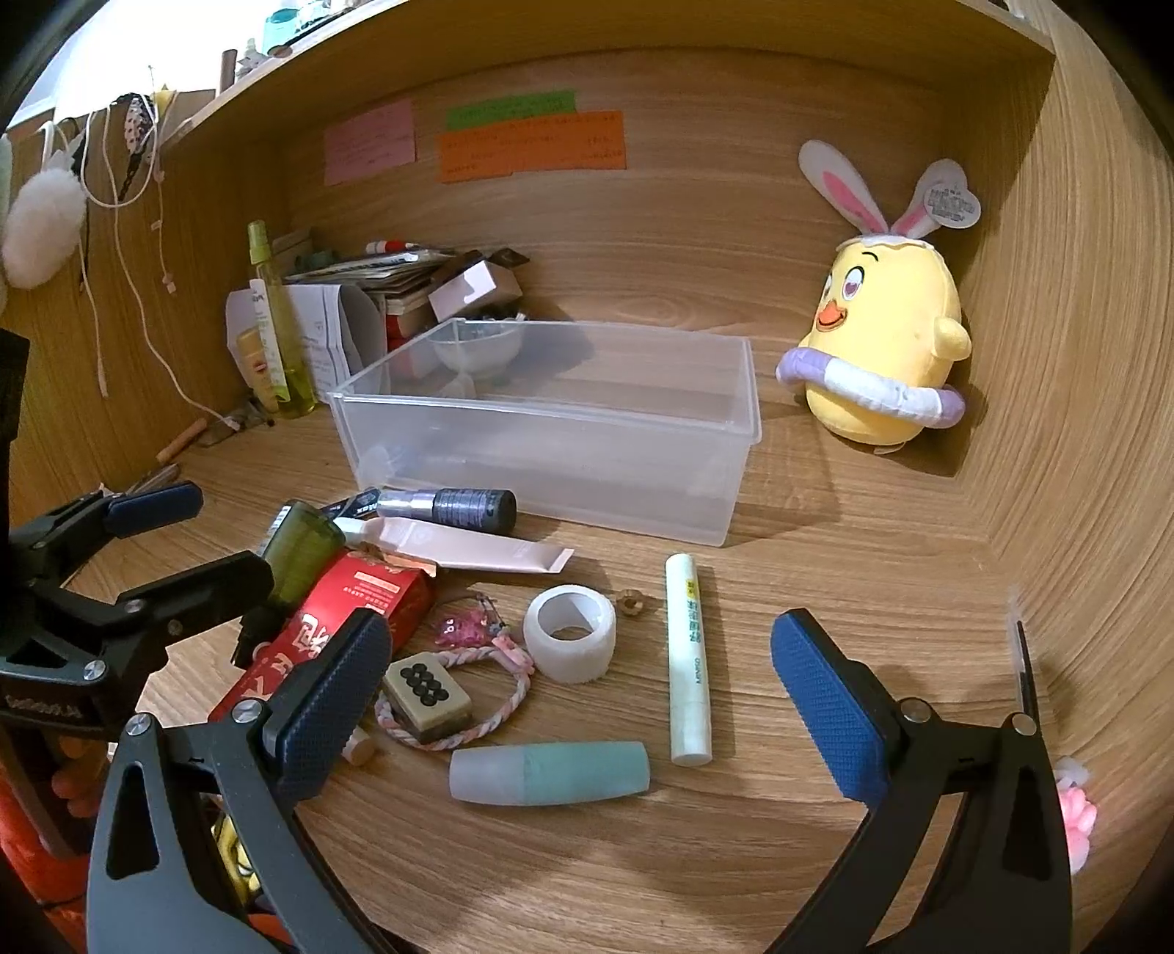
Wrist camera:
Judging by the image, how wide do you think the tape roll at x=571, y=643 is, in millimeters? 38 millimeters
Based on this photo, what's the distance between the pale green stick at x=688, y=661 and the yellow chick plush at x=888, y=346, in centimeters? 25.1 centimeters
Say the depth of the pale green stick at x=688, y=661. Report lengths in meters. 0.171 meters
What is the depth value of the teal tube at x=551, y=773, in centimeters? 13.5 centimeters
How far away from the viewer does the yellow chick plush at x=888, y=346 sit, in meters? 0.248 meters
